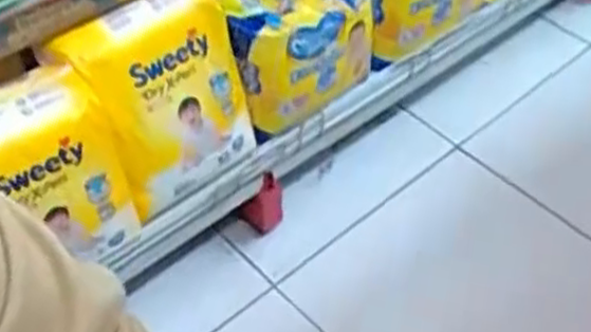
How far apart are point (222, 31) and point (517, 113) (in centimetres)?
69.3

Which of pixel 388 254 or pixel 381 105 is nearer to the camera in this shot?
pixel 381 105

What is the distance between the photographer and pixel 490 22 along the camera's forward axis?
130.7 centimetres

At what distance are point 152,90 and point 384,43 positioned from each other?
414mm

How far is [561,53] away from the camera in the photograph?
1.447 meters

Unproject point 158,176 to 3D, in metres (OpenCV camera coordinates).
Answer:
(-0.161, 0.012, 0.929)

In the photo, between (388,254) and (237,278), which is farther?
(388,254)

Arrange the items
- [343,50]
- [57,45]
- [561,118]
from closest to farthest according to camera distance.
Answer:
[57,45]
[343,50]
[561,118]

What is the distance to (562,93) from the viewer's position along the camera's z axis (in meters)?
1.426

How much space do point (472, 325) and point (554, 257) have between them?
20.5 cm

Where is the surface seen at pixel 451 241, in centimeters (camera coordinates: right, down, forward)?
(27.5, 13.3, 136.1)

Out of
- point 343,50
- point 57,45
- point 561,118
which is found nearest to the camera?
point 57,45

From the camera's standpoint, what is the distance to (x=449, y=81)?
1.344m

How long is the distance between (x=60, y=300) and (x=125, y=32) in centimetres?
61.8

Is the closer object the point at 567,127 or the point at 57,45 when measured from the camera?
the point at 57,45

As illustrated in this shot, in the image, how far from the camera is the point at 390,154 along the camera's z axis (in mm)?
1318

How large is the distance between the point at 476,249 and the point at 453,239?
4.3 centimetres

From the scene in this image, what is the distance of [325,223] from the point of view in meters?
1.364

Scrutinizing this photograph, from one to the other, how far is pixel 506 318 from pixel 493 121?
1.150 ft

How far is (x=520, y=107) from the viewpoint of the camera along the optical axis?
139.6cm

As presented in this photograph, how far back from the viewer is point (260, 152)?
1049 millimetres

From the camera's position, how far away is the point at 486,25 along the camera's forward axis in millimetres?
1304

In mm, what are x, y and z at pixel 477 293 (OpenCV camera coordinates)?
(322, 226, 1373)
